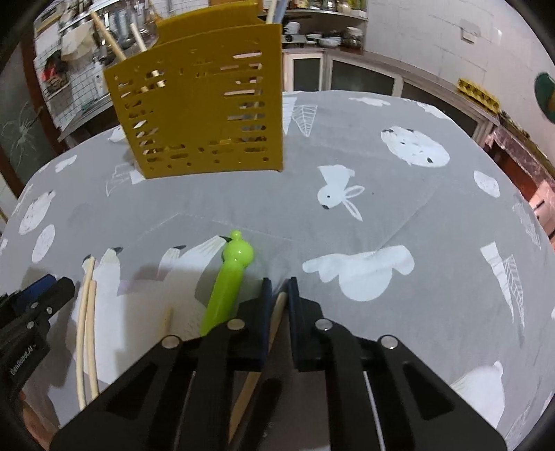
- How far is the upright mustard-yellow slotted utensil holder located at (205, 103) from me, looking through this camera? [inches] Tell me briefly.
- That's 5.5 inches.
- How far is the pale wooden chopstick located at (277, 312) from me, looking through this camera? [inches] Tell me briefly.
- That's 4.4 inches.
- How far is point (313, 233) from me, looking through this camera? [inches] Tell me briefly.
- That's 5.8 inches.
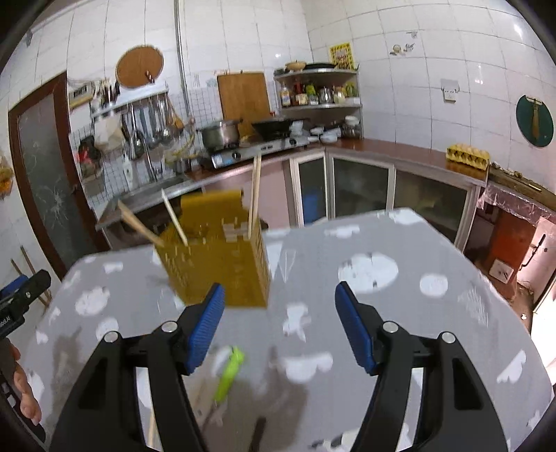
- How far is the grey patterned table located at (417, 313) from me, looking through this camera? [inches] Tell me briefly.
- That's 9.9 inches.
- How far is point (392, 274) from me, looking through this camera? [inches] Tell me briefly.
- That's 13.1 inches.
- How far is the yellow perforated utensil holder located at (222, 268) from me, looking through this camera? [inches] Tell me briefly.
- That's 11.2 inches.
